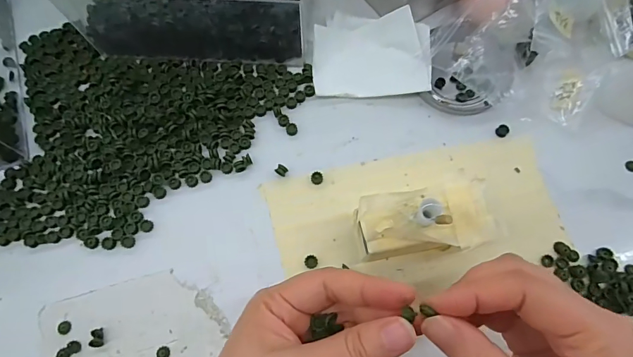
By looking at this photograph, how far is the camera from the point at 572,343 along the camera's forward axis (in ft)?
0.547

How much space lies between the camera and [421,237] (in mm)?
240

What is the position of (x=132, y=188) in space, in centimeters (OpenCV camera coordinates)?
(-13.2, 0.7, 28.6)

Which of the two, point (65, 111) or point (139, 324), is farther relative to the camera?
point (65, 111)

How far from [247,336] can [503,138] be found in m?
0.227

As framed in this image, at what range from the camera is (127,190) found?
285 mm

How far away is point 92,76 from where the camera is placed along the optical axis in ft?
1.053

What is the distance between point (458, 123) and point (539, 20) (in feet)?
0.287

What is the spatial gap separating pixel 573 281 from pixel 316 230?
0.563 ft

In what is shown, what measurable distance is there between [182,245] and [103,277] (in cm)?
5.6

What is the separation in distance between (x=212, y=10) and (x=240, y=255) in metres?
0.175

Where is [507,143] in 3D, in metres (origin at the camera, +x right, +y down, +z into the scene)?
(0.141, -0.026, 0.293)

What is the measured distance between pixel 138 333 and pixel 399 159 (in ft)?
0.702

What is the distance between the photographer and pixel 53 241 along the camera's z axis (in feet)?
0.905

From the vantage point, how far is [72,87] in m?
0.319

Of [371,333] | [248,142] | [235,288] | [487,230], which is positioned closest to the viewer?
[371,333]

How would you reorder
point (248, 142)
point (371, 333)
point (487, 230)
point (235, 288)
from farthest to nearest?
point (248, 142) > point (235, 288) > point (487, 230) > point (371, 333)

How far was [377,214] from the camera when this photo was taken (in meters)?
0.242

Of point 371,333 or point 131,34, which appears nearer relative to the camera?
point 371,333

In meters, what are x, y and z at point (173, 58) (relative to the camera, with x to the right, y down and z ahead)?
(-0.117, -0.099, 0.326)

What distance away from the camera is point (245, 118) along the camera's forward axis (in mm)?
304

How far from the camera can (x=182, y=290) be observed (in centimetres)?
26.6

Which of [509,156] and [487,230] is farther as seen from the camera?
[509,156]
